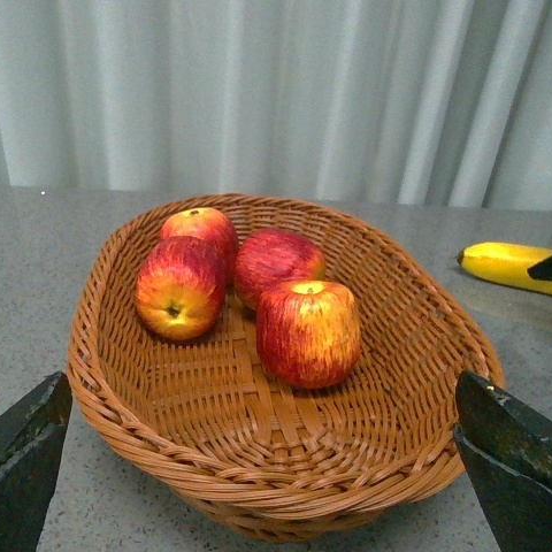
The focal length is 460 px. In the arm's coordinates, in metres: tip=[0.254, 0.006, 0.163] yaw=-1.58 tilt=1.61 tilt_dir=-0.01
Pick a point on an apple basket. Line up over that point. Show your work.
Apple basket: at (282, 462)
Going straight down, the gripper lands: below the image
Error right in the image ≈ 0.032 m
Error up in the image ≈ 0.094 m
Image right, in the arm's axes = (cos(yaw), sin(yaw)) = (cos(-1.58), sin(-1.58)) = (-0.009, -1.000)
Image up, in the arm's axes = (-sin(yaw), cos(yaw)) = (1.000, -0.009)
Move = error right × image right + error up × image up = 0.032 × (-0.009, -1.000) + 0.094 × (1.000, -0.009) = (0.094, -0.033) m
New position = tip + move = (0.254, 0.006) + (0.094, -0.033) = (0.348, -0.027) m
Distance to move = √(0.094² + (-0.033)²) = 0.100 m
Lined up to begin with (within 0.02 m)? 0.100 ≥ 0.02, so no
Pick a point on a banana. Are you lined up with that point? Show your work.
Banana: at (495, 261)
Going straight down, the gripper lands: below the image
Error right in the image ≈ 0.268 m
Error up in the image ≈ 0.322 m
Image right, in the arm's axes = (cos(yaw), sin(yaw)) = (cos(-1.58), sin(-1.58)) = (-0.009, -1.000)
Image up, in the arm's axes = (-sin(yaw), cos(yaw)) = (1.000, -0.009)
Move = error right × image right + error up × image up = 0.268 × (-0.009, -1.000) + 0.322 × (1.000, -0.009) = (0.320, -0.271) m
New position = tip + move = (0.254, 0.006) + (0.320, -0.271) = (0.574, -0.265) m
Distance to move = √(0.320² + (-0.271)²) = 0.419 m
Lined up (within 0.02 m)? 0.419 ≥ 0.02, so no
